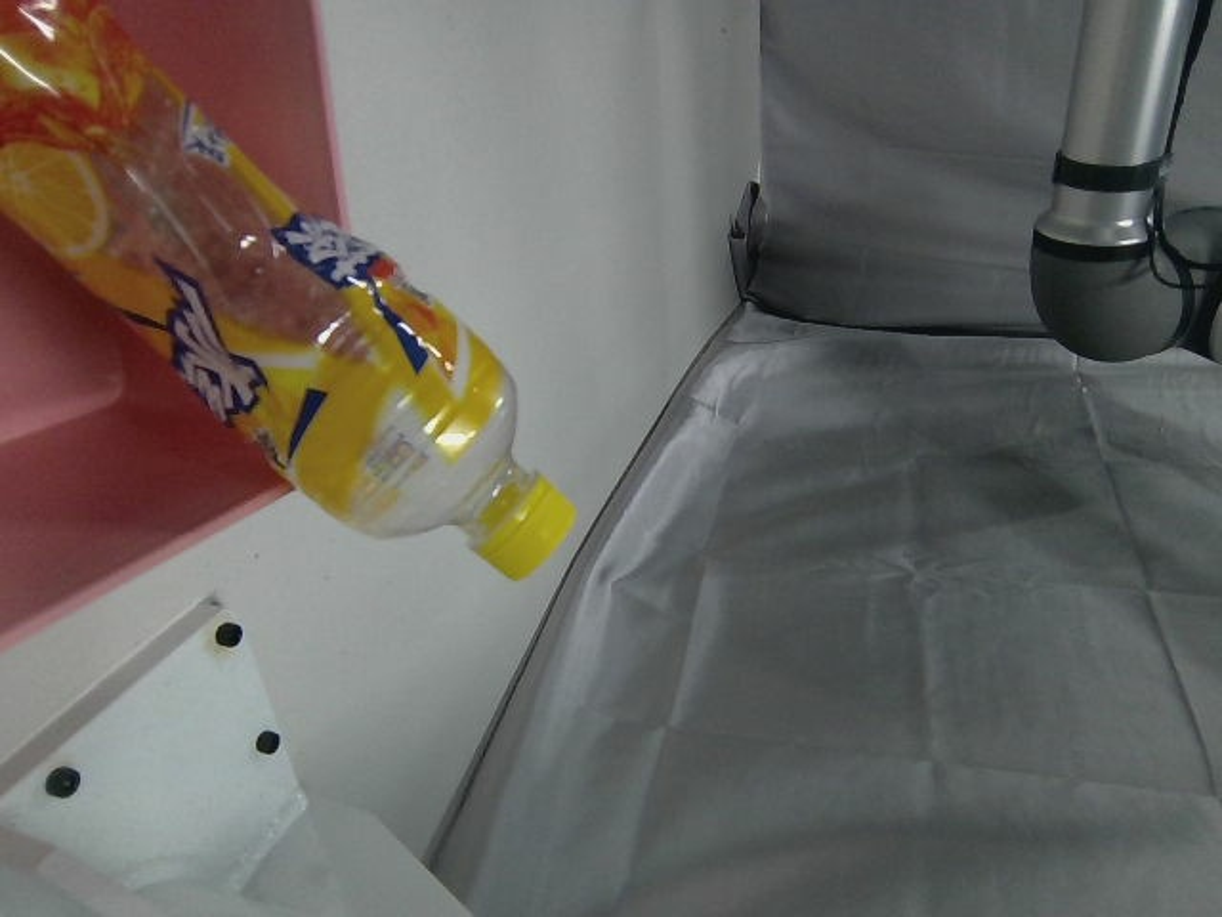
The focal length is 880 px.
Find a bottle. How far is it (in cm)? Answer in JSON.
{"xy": [289, 365], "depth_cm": 22.9}
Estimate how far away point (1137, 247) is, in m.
0.702
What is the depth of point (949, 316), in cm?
120.1
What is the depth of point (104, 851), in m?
0.319
